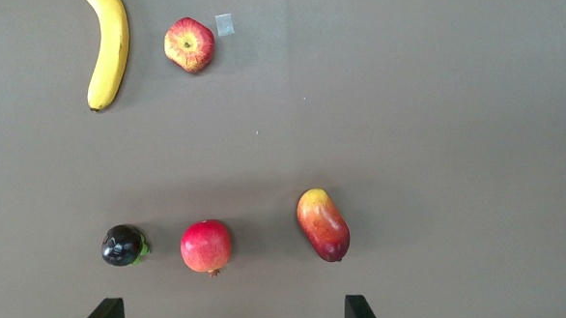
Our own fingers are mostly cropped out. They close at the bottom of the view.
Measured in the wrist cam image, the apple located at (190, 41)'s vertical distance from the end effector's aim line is 0.197 metres up.
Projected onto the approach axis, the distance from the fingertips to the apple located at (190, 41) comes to 0.359 metres.
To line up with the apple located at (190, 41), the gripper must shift left.
